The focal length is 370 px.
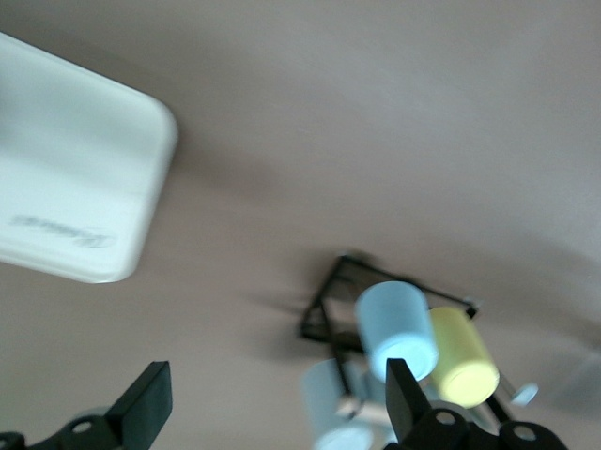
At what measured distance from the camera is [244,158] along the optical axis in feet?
1.27

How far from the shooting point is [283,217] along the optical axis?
42.6 centimetres

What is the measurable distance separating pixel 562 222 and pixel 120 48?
56.7 centimetres

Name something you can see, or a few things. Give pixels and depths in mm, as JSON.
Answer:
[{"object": "rack", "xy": [325, 319], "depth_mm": 441}, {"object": "blue cup", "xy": [397, 328], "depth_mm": 332}, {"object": "yellow tumbler", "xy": [462, 357], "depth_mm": 354}]

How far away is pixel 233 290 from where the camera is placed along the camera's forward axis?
45.9 centimetres

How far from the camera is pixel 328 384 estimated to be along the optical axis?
402mm

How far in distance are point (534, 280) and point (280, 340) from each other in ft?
1.25

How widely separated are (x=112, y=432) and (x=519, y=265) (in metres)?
0.55

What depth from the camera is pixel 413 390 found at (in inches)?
4.79

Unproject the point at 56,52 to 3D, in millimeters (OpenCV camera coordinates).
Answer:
(-219, -157, 321)

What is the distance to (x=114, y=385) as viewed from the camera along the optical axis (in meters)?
0.50

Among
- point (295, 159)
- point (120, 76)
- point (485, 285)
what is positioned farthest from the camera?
point (485, 285)

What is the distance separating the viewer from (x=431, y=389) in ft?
1.26

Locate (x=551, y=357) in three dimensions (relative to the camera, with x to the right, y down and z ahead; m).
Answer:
(0.424, 0.220, 0.615)

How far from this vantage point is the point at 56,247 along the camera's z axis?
39.8cm

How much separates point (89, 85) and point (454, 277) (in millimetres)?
487

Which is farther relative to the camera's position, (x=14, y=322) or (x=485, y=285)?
(x=485, y=285)

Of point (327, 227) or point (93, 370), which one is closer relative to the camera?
point (327, 227)
